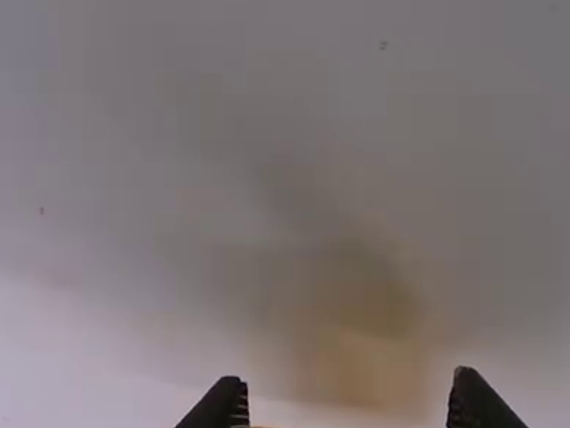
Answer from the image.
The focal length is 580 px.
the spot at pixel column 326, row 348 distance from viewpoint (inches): 4.4
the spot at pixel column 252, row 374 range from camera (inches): 4.9
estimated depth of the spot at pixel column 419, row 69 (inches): 2.6
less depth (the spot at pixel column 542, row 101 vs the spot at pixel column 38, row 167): spot at pixel column 542, row 101
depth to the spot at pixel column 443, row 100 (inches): 2.7
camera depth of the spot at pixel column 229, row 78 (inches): 2.8
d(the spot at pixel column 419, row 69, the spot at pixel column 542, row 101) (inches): 0.6
